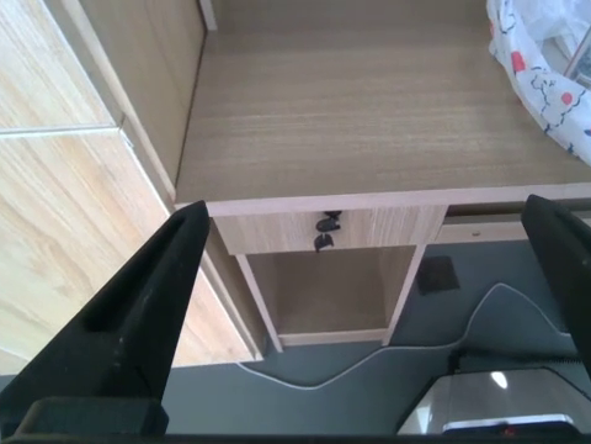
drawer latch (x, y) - <326, 228>
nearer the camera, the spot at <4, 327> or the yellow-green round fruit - No yellow-green round fruit visible
